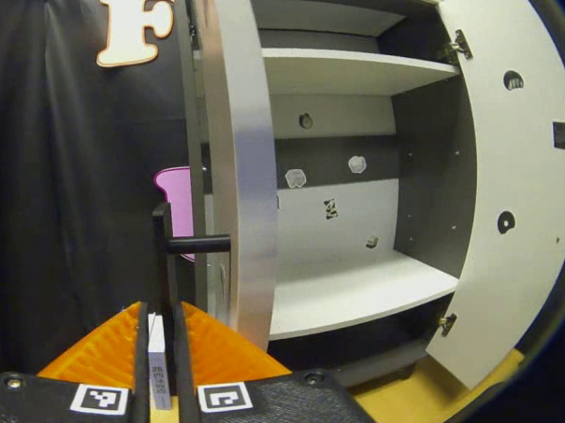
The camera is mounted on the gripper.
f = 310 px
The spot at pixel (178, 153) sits seventy-four centimetres from the camera.
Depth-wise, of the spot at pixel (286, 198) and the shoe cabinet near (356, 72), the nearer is the shoe cabinet near (356, 72).
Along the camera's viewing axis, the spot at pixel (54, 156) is sixty-three centimetres out.
